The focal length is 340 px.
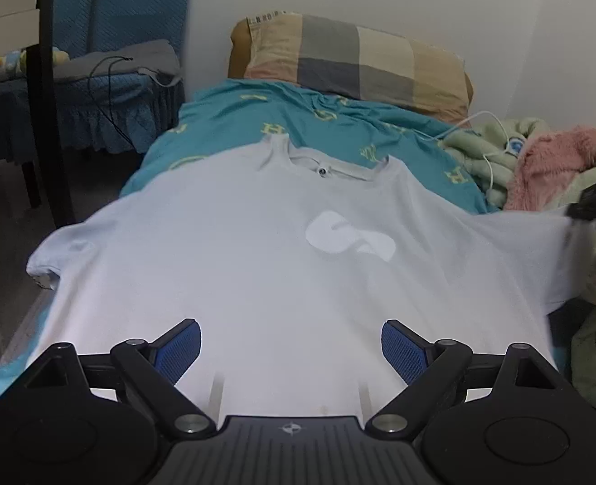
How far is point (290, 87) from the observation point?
0.786 metres

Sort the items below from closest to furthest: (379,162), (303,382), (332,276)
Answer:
(303,382)
(332,276)
(379,162)

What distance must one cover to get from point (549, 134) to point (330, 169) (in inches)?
19.35

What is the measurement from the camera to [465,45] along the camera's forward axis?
1.020 meters

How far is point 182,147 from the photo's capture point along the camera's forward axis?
50.4 cm

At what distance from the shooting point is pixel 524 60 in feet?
3.353

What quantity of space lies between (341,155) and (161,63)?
2.298 feet

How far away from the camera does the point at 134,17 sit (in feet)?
3.042

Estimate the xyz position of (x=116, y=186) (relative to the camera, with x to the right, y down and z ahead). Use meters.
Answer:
(-0.646, -0.200, 1.078)

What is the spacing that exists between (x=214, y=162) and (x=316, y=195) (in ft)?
0.442

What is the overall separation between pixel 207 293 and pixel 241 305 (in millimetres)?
31

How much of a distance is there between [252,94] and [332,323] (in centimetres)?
66.4

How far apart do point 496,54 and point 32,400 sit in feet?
4.970

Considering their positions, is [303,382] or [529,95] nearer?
[303,382]

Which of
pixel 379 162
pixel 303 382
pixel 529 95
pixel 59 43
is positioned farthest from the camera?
pixel 529 95

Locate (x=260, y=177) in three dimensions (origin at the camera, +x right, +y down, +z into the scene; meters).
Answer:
(-0.047, -0.082, 0.421)

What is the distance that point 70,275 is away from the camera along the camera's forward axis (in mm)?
245

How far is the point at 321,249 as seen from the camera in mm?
334

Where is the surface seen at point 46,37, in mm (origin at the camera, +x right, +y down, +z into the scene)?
(-504, -413, 443)

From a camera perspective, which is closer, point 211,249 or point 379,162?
point 211,249

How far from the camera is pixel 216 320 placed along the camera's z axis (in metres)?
0.249

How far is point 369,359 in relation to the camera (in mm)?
244

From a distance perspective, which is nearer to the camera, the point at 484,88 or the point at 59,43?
the point at 59,43
